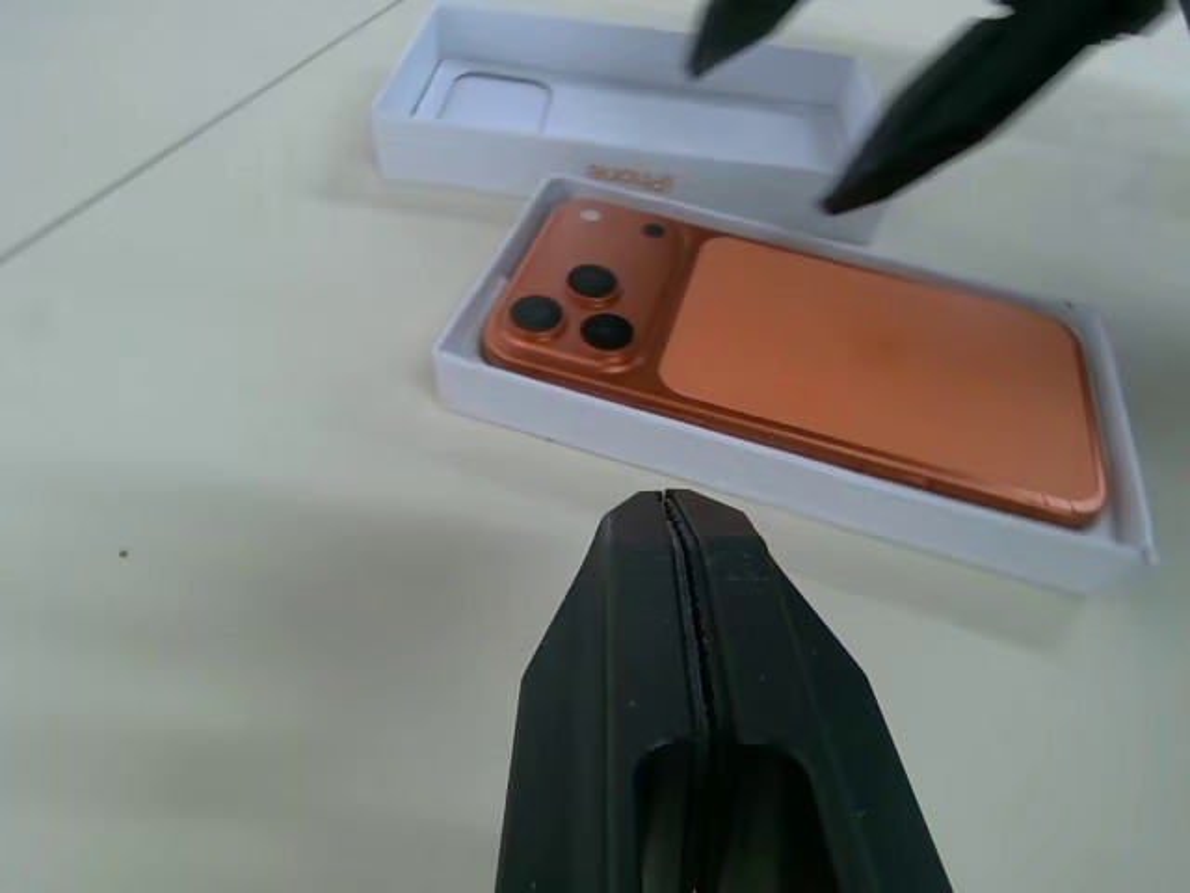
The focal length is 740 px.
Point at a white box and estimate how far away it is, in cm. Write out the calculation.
Pixel: (480, 384)
Edge pixels: (482, 277), (1139, 468)
Size in pixels = √((1139 − 482)² + (468 − 277)²) = 684 px
Physical size ≈ 17.5 cm
Distance from the camera = focal length × physical size ÷ size in pixels = 740 × 17.5 ÷ 684 = 18.9 cm
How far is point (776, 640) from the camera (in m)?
0.065
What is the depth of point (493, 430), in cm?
19.6
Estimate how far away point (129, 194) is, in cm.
24.9
